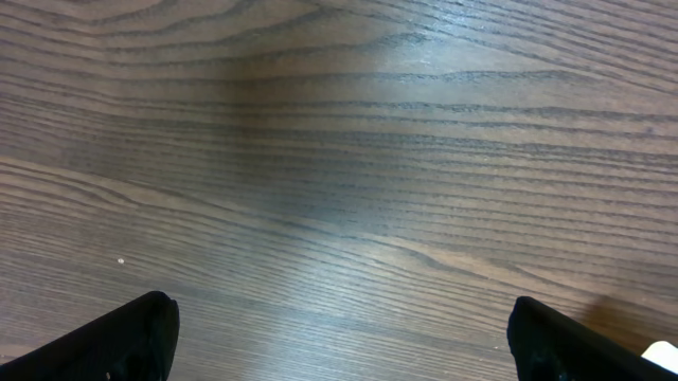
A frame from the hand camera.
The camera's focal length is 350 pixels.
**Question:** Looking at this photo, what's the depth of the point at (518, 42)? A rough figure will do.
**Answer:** 7 in.

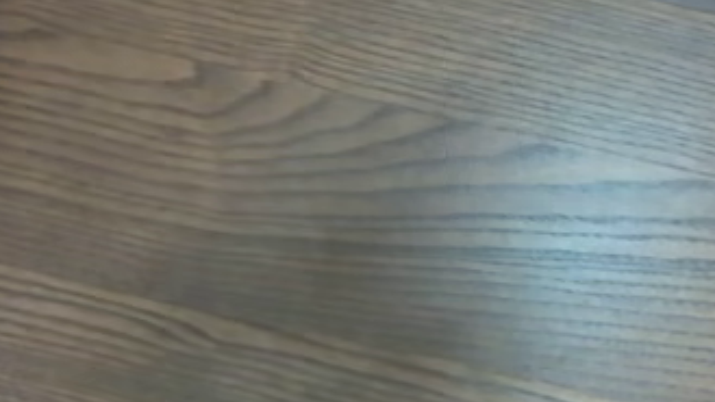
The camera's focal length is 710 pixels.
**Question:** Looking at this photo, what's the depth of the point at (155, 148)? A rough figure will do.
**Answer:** 15 in.

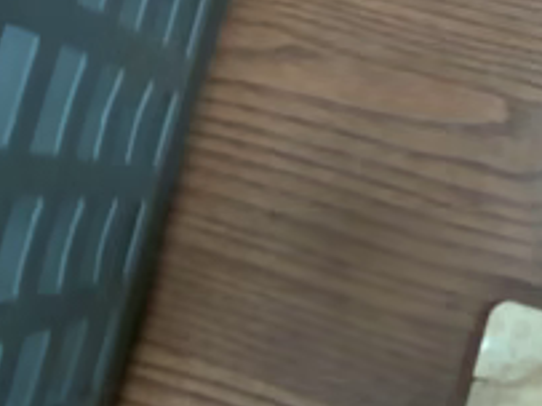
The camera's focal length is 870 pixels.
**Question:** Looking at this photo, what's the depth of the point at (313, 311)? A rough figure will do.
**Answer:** 13 in.

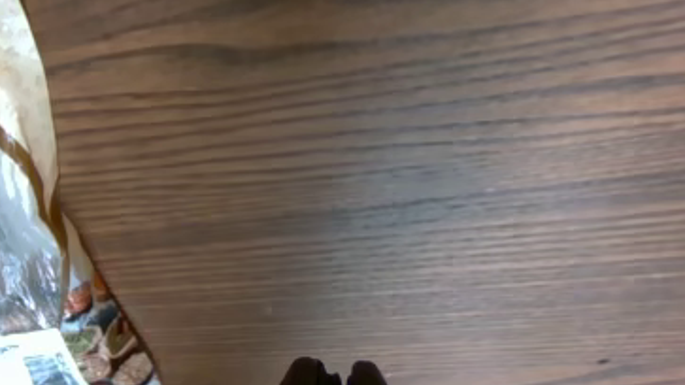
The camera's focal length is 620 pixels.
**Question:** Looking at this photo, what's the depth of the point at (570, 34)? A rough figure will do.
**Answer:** 7 in.

